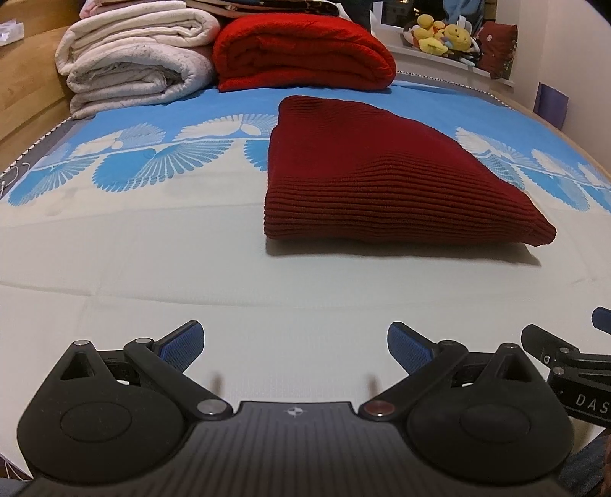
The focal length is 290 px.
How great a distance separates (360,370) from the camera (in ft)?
0.66

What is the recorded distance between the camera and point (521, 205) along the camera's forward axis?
246 mm

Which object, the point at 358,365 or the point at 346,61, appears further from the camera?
the point at 346,61

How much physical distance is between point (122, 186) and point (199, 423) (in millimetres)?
443

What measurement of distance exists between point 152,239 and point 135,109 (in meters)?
0.68

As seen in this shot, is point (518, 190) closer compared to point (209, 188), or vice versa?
point (518, 190)

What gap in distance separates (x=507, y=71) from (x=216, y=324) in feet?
6.37

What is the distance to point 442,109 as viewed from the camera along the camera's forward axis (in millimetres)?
737

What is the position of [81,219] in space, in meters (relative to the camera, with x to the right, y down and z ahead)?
(-0.316, -0.052, 0.326)

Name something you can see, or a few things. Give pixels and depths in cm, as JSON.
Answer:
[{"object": "folded bright red blanket", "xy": [302, 54], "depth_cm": 70.8}, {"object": "dark red ribbed knit garment", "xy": [378, 176], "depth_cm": 25.7}, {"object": "bed sheet", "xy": [153, 260], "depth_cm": 27.5}]

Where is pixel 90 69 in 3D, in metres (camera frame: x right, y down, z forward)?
(-0.698, -0.626, 0.610)

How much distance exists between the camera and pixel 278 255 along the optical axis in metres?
0.29

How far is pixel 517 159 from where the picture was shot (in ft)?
1.67

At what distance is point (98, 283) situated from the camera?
25.0cm

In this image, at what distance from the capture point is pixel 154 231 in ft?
1.01

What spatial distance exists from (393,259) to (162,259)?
24.0 cm

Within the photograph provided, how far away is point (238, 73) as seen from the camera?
0.75 meters

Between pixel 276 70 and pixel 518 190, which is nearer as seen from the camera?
pixel 518 190
